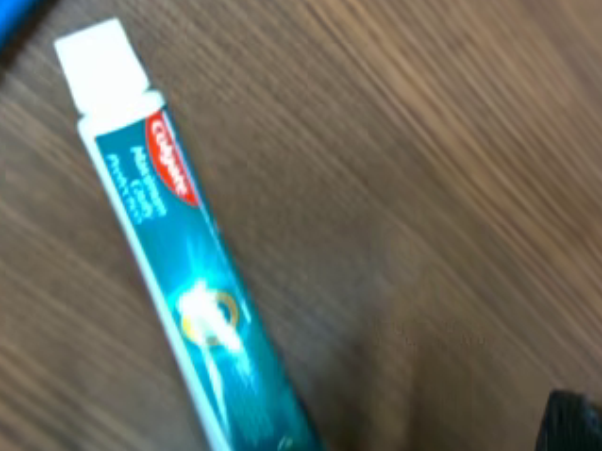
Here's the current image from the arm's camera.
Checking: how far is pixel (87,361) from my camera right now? It's 6.6 in away.
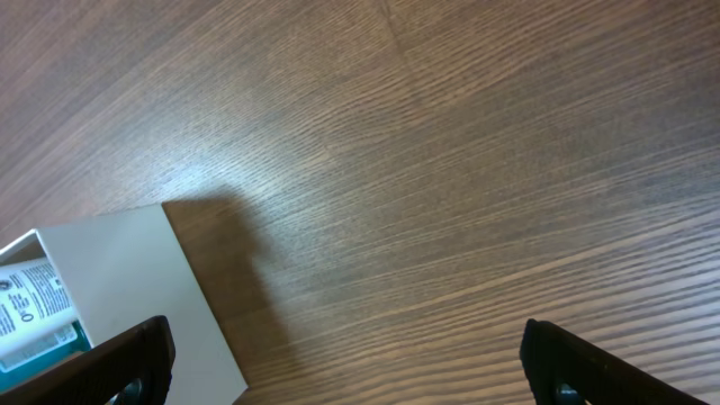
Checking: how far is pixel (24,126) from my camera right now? It's 14.5 in away.
